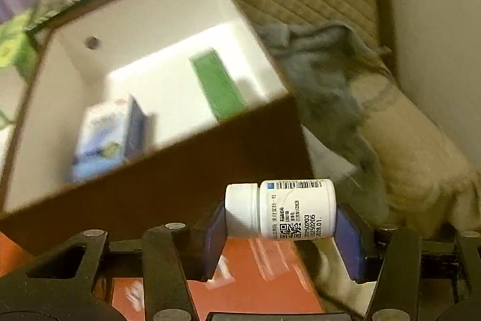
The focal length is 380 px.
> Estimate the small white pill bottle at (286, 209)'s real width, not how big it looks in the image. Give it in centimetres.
2.1 centimetres
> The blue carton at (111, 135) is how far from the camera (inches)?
14.5 inches
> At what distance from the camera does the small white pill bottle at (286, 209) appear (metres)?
0.127 metres
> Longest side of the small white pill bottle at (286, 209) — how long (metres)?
0.038 metres
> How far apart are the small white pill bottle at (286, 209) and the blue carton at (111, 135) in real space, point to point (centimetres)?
30.2 centimetres
